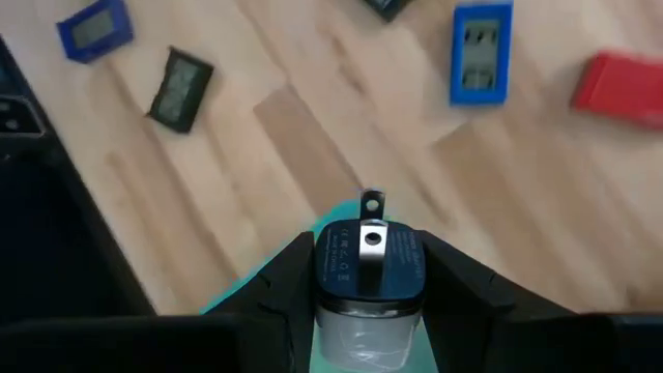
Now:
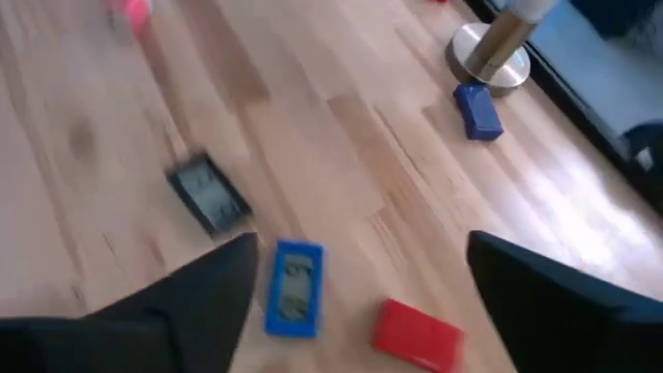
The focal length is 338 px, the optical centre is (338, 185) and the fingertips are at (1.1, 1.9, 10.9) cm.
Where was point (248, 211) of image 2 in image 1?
out of view
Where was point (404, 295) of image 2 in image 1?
[623, 42]
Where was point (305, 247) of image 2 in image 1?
[488, 7]
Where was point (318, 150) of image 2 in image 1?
out of view
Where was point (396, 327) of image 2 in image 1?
[607, 82]
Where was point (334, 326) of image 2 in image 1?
[526, 92]
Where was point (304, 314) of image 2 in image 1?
[489, 82]
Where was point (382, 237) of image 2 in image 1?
out of view
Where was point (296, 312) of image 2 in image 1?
[480, 81]
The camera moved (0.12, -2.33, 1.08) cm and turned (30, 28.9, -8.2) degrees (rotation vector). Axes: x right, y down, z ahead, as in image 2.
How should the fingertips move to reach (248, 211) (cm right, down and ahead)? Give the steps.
Same point in image 1: out of view, so can't triangulate
Estimated depth ≈ 24.5 cm
Right of the camera = (x − centre x) × depth ÷ focal length = (248 − 338) × 24.5 ÷ 338 = -6.5 cm
Down from the camera = (y − centre y) × depth ÷ focal length = (211 − 185) × 24.5 ÷ 338 = 1.9 cm
Offset = (right, down, depth) − fingertips = (-6.5, 1.9, 24.5) − (1.1, 1.9, 10.9) = (-7.6, 0.0, 13.6) cm
Between the fingers? no
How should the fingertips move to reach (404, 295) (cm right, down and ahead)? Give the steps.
Same point in image 1: (623, 42)
Lens distortion: small
Without the rotation = (623, 42) rotated by (-30, -28.9, 8.2) degrees = (399, 261)
Shift in y = 261 − 295 = -34 px
Pixels from centre = 261 − 185 = 76 px
Depth = (focal length × move down − pixels from centre × move ahead) ÷ shift = (338 × (-2.33) − 76 × 1.08) ÷ (-34) = (-787.54 − 82.08) ÷ (-34) = -869.62 ÷ (-34) = 25.6 cm
Right of the camera = (x − centre x) × depth ÷ focal length = (404 − 338) × 25.6 ÷ 338 = 5.0 cm
Down from the camera = (y − centre y) × depth ÷ focal length = (295 − 185) × 25.6 ÷ 338 = 8.3 cm
Offset = (right, down, depth) − fingertips = (5.0, 8.3, 25.6) − (1.1, 1.9, 10.9) = (3.9, 6.4, 14.7) cm
Between the fingers? no
